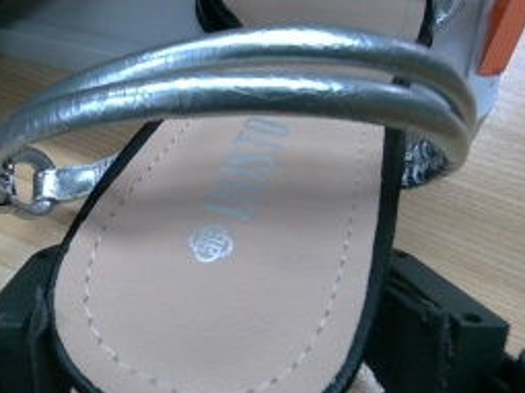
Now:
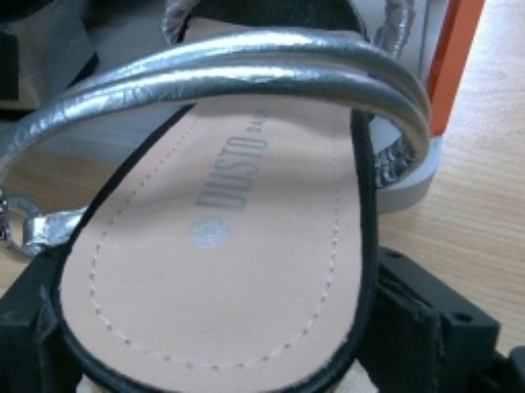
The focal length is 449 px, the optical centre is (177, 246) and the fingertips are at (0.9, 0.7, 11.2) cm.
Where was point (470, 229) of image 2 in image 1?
[519, 179]
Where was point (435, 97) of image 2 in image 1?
[498, 34]
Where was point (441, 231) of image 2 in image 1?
[487, 179]
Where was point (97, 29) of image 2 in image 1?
out of view
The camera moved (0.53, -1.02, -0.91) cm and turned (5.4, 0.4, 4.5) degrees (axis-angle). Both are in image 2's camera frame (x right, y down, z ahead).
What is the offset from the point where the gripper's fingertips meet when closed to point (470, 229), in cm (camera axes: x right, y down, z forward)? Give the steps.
In image 1: (519, 179)
Lens distortion: small
With the camera's turn undone = (519, 179) rotated by (-5.4, -0.4, -4.5) degrees = (505, 196)
Shift in x = 505 - 470 = 35 px
Pixels from centre = 505 - 177 = 328 px
Depth = (focal length × move right - pixels from centre × move ahead) / shift = (449 × 0.53 - 328 × (-0.91)) / 35 = (237.97 - (-298.48)) / 35 = 536.45 / 35 = 15.3 cm
Right of the camera = (x - centre x) × depth / focal length = (470 - 177) × 15.3 / 449 = 10.0 cm
Down from the camera = (y - centre y) × depth / focal length = (229 - 246) × 15.3 / 449 = -0.6 cm
From the fingertips = (right, down, depth) - fingertips = (10.0, -0.6, 15.3) - (0.9, 0.7, 11.2) = (9.1, -1.3, 4.1) cm
Is that point where the fingertips would close? no
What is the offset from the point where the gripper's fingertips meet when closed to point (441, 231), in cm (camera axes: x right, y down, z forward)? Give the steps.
In image 1: (487, 179)
Lens distortion: small
With the camera's turn undone = (487, 179) rotated by (-5.4, -0.4, -4.5) degrees = (474, 198)
Shift in x = 474 - 441 = 33 px
Pixels from centre = 474 - 177 = 297 px
Depth = (focal length × move right - pixels from centre × move ahead) / shift = (449 × 0.53 - 297 × (-0.91)) / 33 = (237.97 - (-270.27)) / 33 = 508.24 / 33 = 15.4 cm
Right of the camera = (x - centre x) × depth / focal length = (441 - 177) × 15.4 / 449 = 9.1 cm
Down from the camera = (y - centre y) × depth / focal length = (231 - 246) × 15.4 / 449 = -0.5 cm
From the fingertips = (right, down, depth) - fingertips = (9.1, -0.5, 15.4) - (0.9, 0.7, 11.2) = (8.2, -1.2, 4.2) cm
Is that point where the fingertips would close? no
